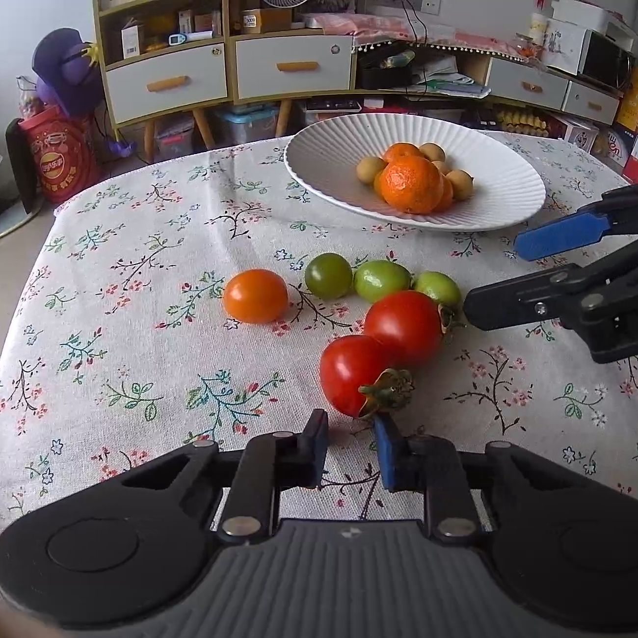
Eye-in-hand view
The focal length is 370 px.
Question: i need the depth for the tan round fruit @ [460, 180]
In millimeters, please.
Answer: Roughly 260 millimeters from the viewpoint.

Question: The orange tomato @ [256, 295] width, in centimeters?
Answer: 3.6 centimeters

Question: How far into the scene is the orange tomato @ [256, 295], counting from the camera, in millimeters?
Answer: I'd estimate 188 millimeters.

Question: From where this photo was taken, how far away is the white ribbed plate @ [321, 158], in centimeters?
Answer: 27.6 centimeters.

